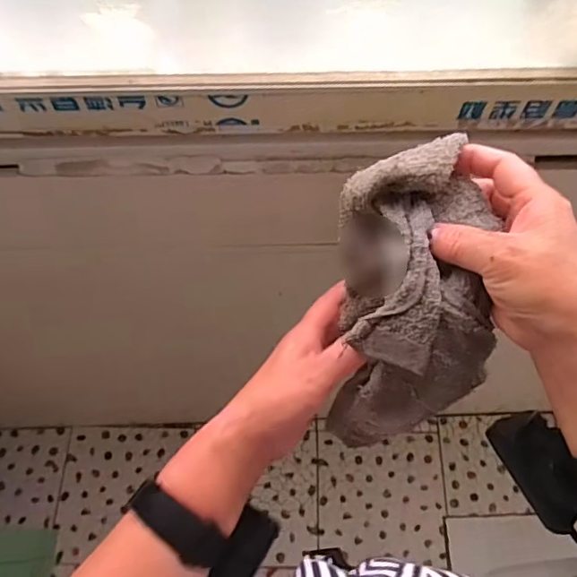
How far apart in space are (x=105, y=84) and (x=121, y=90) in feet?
0.036

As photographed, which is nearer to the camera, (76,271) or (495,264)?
(495,264)

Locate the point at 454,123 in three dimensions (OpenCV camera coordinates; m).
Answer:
(0.127, -0.126, 0.407)

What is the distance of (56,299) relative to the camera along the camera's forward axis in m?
1.428

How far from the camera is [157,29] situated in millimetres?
340

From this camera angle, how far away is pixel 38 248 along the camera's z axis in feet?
4.590

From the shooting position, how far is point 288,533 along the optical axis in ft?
3.978

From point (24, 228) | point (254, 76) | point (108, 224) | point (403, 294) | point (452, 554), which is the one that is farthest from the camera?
point (108, 224)

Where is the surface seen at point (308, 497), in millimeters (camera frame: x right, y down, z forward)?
(47, 490, 1252)

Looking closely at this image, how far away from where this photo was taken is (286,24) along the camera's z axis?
34.1cm

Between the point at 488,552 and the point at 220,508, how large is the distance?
3.603ft

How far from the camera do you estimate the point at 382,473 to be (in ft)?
4.201

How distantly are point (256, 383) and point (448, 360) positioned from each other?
0.123m

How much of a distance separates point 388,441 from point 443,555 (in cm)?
27.1

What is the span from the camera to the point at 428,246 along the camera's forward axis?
0.318 m

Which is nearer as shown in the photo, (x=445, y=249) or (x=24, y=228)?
(x=445, y=249)

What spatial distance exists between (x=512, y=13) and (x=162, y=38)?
0.225 meters

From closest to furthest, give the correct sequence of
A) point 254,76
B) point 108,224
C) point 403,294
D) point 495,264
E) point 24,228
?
point 495,264 < point 403,294 < point 254,76 < point 24,228 < point 108,224

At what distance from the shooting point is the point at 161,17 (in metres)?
0.332

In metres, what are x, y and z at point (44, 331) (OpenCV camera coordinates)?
(-0.640, 0.111, 1.399)

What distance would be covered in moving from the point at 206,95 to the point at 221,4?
66 mm

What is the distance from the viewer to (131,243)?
1562 mm

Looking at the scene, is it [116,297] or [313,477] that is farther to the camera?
[116,297]
